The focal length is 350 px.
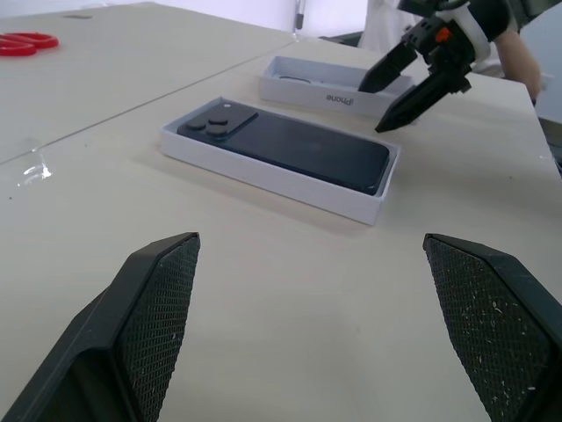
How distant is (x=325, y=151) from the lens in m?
0.27

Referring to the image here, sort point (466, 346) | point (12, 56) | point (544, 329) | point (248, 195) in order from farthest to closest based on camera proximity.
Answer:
point (12, 56) → point (248, 195) → point (466, 346) → point (544, 329)

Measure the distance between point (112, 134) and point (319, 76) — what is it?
0.926 ft

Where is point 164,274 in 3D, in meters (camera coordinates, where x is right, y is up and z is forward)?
(-0.026, -0.013, 0.075)

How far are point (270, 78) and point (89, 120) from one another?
0.633 ft

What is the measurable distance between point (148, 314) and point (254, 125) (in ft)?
0.78

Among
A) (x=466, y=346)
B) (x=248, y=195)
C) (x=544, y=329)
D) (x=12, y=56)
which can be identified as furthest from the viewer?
(x=12, y=56)

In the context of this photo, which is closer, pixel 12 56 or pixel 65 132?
pixel 65 132

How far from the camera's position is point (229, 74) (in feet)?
1.47

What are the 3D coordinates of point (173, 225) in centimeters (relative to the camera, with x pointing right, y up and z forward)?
(-6.6, -0.7, 20.9)

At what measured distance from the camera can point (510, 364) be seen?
2.54 inches

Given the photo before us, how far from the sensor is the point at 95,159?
0.26m

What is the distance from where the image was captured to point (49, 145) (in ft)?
0.90

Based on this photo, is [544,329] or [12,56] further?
[12,56]

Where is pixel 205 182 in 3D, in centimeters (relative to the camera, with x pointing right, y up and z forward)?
(-5.6, 2.2, 24.9)

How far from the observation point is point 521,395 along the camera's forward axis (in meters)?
0.06

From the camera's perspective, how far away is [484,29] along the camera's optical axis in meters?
0.29

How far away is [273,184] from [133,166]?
0.11 metres

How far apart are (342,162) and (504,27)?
0.636 feet

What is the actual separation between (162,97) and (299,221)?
243 mm

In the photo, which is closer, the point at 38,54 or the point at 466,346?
the point at 466,346

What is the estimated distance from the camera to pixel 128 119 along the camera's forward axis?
31.9 cm

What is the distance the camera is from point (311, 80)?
46.4 centimetres
